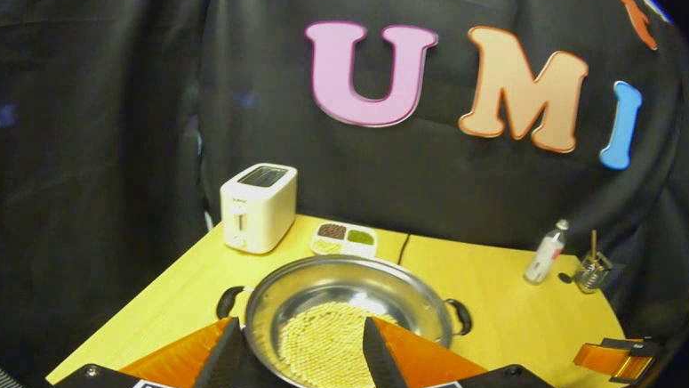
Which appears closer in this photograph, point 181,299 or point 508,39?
point 181,299

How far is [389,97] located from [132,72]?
61.9 centimetres

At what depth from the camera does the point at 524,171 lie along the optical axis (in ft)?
2.074

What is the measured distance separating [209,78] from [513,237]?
1.023 meters

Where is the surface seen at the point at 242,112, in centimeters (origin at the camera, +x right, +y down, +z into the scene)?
(-27.8, -26.0, 72.2)

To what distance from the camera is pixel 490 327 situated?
45.2 cm

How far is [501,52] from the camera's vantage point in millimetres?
500

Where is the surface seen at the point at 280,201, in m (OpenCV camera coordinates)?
(-0.142, 0.019, 0.618)

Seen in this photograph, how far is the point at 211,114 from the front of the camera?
0.736 meters

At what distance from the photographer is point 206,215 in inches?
34.47

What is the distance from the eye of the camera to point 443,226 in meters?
0.760

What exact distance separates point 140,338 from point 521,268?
0.880m

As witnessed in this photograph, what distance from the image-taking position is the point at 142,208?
610 millimetres

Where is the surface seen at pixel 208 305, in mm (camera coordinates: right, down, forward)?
(-230, 223, 417)

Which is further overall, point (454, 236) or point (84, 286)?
point (454, 236)

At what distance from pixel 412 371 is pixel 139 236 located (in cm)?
77.7

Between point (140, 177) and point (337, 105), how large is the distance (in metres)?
0.547

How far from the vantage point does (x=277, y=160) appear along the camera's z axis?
0.773 m

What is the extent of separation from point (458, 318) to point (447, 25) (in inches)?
27.90

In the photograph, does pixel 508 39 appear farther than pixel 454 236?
No

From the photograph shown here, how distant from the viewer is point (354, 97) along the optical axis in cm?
65.2
